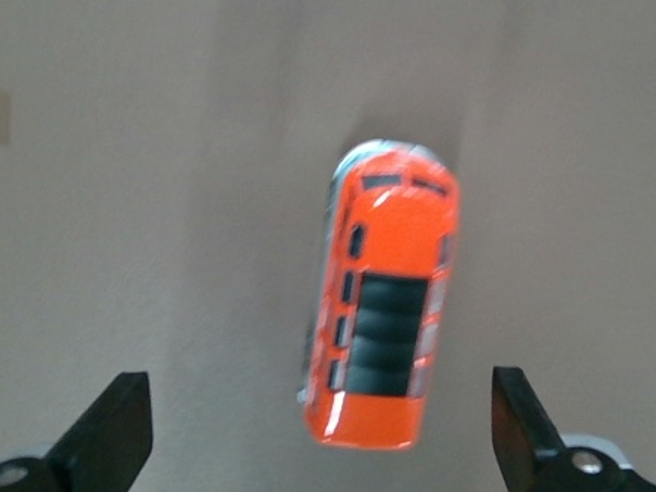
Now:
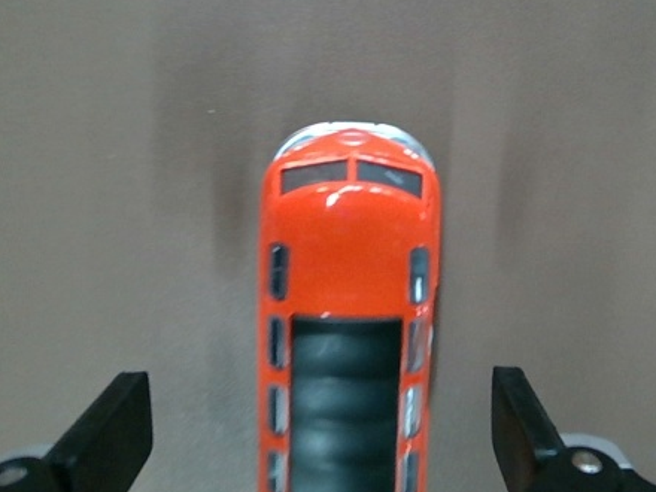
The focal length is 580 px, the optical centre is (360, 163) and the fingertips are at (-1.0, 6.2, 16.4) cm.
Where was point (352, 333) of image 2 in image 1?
[397, 284]
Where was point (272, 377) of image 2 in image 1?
[341, 310]
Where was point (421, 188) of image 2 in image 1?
[448, 195]
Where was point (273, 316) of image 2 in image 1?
[347, 270]
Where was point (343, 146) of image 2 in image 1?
[399, 163]
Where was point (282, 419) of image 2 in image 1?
[344, 338]
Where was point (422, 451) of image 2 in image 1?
[427, 367]
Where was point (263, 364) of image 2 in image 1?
[335, 300]
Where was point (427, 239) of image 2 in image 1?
[450, 229]
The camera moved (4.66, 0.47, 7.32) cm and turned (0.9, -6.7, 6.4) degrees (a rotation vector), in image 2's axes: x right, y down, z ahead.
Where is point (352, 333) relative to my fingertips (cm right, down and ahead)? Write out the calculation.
Match in image 1: (397, 284)
Lens distortion: small
Without the rotation = (397, 284) rotated by (-0.9, 6.7, -6.4) degrees = (480, 287)
Disparity in x = 480 - 352 = 128 px
Pixels from centre = 480 - 360 = 120 px
Depth = (focal length * move right - pixels from centre * move ahead) / disparity = (580 * 4.66 - 120 * 7.32) / 128 = (2702.8 - 878.4) / 128 = 1824.4 / 128 = 14.3 cm
Right of the camera = (x - centre x) * depth / focal length = (352 - 360) * 14.3 / 580 = -0.2 cm
Down from the camera = (y - centre y) * depth / focal length = (333 - 163) * 14.3 / 580 = 4.2 cm
Offset = (right, down, depth) - fingertips = (-0.2, 4.2, 14.3) - (-1.0, 6.2, 16.4) = (0.8, -2.0, -2.1) cm
Between the fingers? no
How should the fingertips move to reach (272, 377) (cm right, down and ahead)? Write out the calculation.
Match in image 1: (341, 310)
Lens distortion: small
Without the rotation = (341, 310) rotated by (-0.9, 6.7, -6.4) degrees = (426, 318)
Disparity in x = 426 - 272 = 154 px
Pixels from centre = 426 - 360 = 66 px
Depth = (focal length * move right - pixels from centre * move ahead) / disparity = (580 * 4.66 - 66 * 7.32) / 154 = (2702.8 - 483.12) / 154 = 2219.68 / 154 = 14.4 cm
Right of the camera = (x - centre x) * depth / focal length = (272 - 360) * 14.4 / 580 = -2.2 cm
Down from the camera = (y - centre y) * depth / focal length = (377 - 163) * 14.4 / 580 = 5.3 cm
Offset = (right, down, depth) - fingertips = (-2.2, 5.3, 14.4) - (-1.0, 6.2, 16.4) = (-1.2, -0.9, -2.0) cm
Between the fingers? maybe
